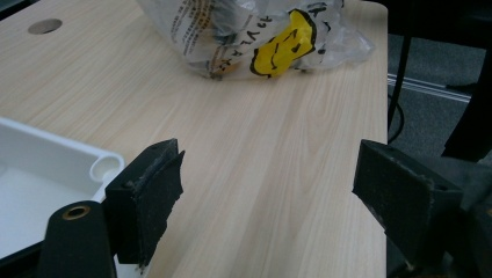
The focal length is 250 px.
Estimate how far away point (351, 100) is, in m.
0.290
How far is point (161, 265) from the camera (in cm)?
18.4
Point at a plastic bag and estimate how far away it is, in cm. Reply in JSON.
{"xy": [239, 38], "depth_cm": 24.6}
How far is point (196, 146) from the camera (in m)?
0.250
